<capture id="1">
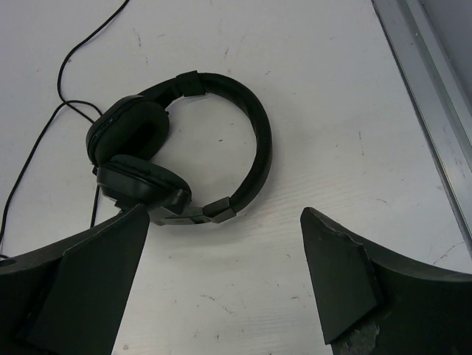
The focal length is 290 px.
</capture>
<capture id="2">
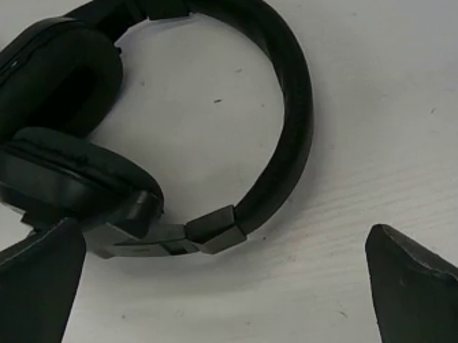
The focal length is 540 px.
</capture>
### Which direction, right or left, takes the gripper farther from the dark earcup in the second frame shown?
right

